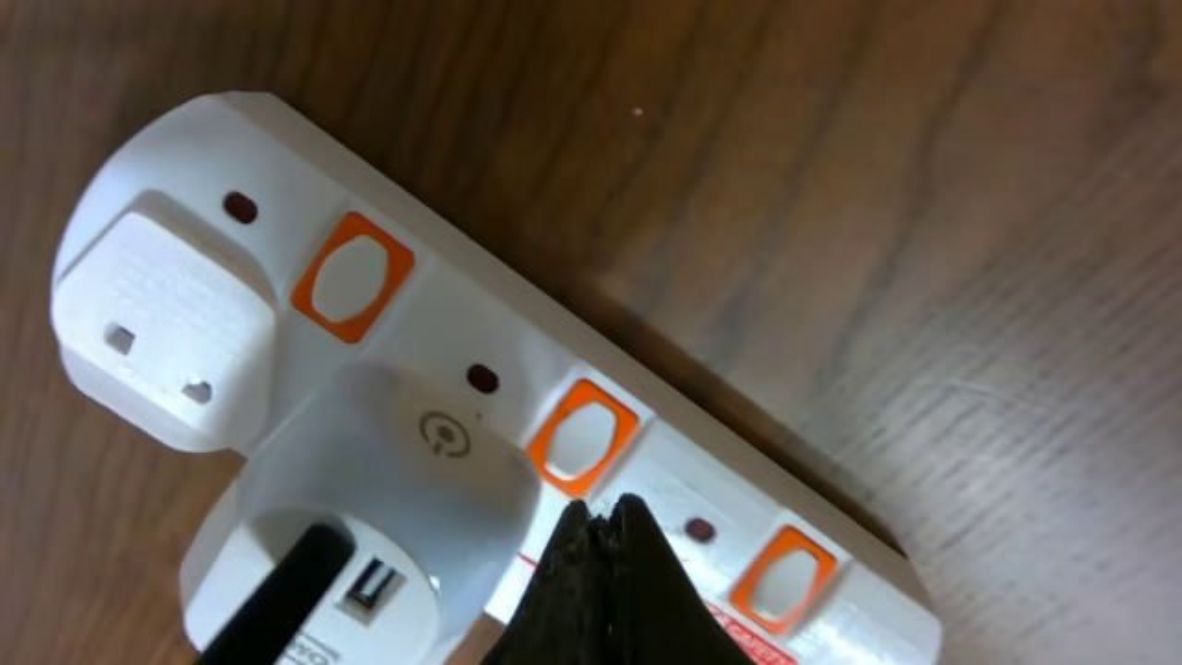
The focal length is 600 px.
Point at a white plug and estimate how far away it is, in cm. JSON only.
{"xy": [157, 324], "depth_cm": 11.6}
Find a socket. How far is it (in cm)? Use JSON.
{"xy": [462, 370], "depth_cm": 11.7}
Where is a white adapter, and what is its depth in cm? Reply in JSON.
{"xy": [351, 518], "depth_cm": 8.9}
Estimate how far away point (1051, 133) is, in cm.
10.5
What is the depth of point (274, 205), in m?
0.111
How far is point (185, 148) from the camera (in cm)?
10.8
